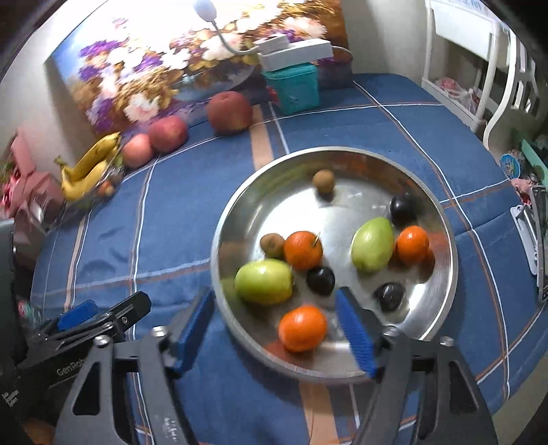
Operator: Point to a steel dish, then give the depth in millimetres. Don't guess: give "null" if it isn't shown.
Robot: (445, 240), 149 millimeters
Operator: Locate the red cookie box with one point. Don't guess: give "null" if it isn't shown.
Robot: null
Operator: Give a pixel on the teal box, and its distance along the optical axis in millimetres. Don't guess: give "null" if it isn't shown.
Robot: (295, 89), 276 millimeters
